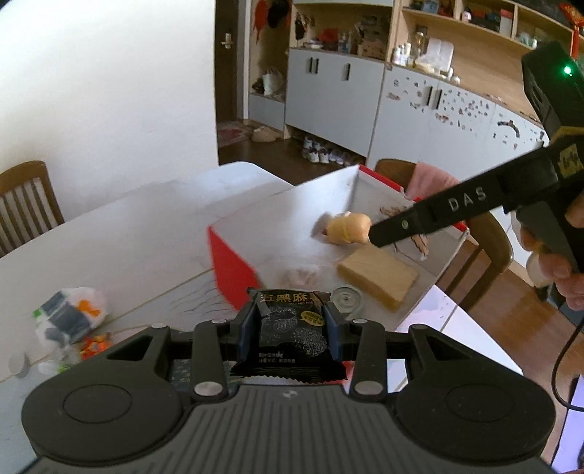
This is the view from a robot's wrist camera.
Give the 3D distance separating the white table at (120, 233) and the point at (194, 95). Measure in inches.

around 37.4 inches

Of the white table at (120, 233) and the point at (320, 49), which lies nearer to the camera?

the white table at (120, 233)

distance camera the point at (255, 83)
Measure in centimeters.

around 265.4 centimeters

